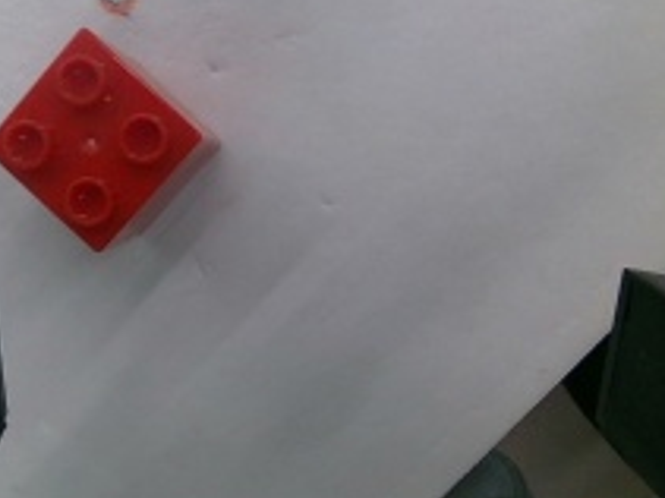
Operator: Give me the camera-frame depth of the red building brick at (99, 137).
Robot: Maybe 12.3 cm.
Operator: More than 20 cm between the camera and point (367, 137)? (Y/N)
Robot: N
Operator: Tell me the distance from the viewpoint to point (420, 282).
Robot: Around 16.1 cm.
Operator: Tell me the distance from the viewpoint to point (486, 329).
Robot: Looks like 16.3 cm.
